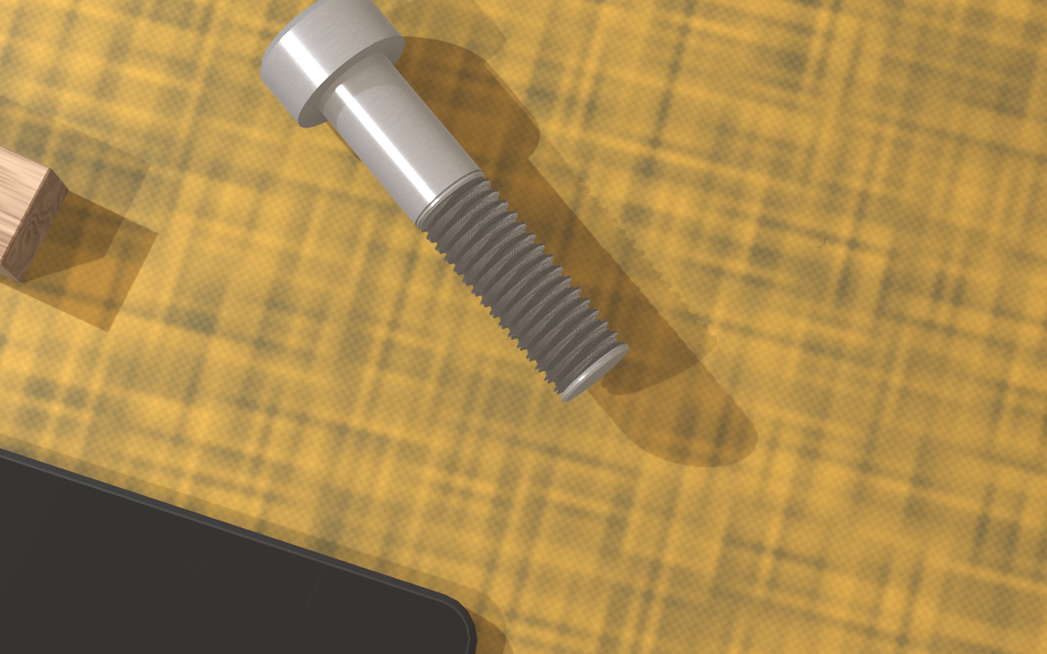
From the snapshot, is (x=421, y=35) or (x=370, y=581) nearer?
(x=370, y=581)

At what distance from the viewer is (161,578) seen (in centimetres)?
47.1

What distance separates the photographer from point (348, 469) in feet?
1.589

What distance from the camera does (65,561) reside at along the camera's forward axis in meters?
0.472

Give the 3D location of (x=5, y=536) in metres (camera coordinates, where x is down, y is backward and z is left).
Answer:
(0.047, -0.473, 0.115)

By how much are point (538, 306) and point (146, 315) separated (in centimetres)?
9.3

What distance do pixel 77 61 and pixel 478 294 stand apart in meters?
0.112

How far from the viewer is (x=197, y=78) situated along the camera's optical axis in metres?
0.502

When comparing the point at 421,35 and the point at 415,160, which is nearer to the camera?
the point at 415,160

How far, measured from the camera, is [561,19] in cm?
50.5

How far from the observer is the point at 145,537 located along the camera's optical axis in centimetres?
47.3

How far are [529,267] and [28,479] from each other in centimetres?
12.1

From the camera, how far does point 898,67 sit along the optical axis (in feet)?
1.651

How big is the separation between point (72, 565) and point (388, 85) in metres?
0.128

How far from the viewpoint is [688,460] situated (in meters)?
0.485

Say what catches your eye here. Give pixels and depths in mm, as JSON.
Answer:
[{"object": "bolt", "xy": [436, 184], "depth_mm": 471}]

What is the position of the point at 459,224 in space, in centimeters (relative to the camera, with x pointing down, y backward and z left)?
(-2.3, -47.3, 1.4)
